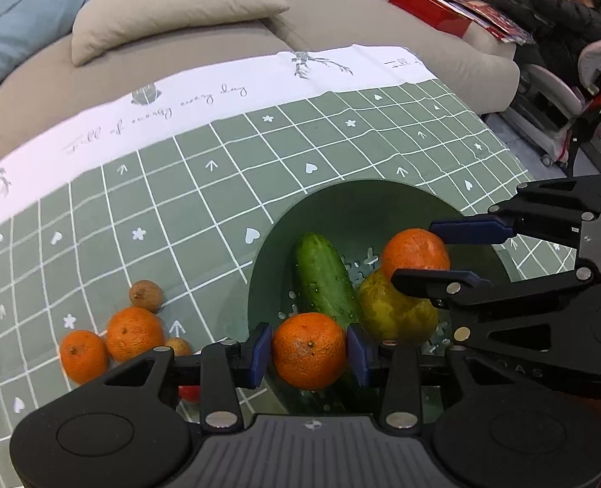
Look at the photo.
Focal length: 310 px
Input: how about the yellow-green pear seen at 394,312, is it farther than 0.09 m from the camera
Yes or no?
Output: yes
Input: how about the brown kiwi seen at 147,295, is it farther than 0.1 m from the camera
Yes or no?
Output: yes
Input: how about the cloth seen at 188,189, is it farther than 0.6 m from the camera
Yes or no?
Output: no
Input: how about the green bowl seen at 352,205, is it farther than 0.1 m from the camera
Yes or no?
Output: yes
